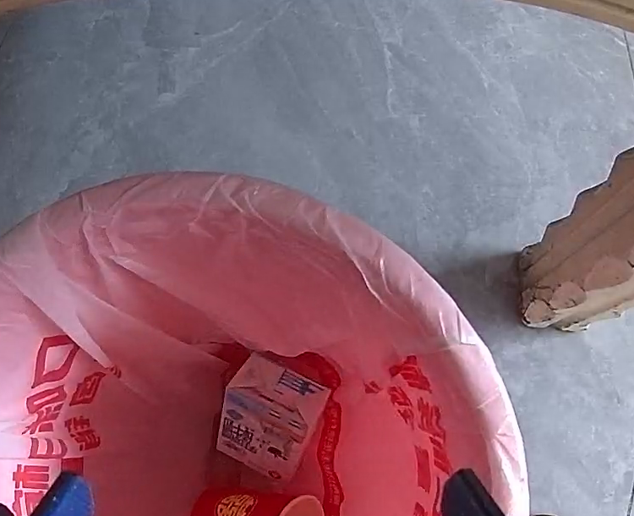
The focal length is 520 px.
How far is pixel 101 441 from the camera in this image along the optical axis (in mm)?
298

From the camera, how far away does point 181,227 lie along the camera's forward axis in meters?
0.194

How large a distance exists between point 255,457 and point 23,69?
54.2 centimetres

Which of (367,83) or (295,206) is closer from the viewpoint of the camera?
(295,206)

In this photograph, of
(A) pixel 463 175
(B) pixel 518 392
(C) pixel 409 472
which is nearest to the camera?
(C) pixel 409 472

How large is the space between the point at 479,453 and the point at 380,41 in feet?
1.547

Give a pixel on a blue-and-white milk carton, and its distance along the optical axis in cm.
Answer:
(268, 416), 34.7 cm

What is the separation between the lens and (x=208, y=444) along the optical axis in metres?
0.388

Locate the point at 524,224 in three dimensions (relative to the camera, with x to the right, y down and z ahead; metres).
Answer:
(0.192, -0.036, 0.456)

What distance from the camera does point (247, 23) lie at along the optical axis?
0.540 meters

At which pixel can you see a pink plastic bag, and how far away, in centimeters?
(154, 293), 24.2 centimeters

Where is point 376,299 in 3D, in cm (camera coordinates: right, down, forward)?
(2.0, 1.4, 17.4)

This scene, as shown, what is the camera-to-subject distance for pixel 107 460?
11.86 inches

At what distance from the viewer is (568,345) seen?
421mm

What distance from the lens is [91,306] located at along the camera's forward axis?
22.7cm

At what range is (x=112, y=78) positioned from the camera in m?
0.532

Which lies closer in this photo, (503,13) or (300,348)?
(300,348)

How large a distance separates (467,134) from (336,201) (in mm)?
148

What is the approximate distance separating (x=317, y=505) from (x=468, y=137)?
1.177 ft
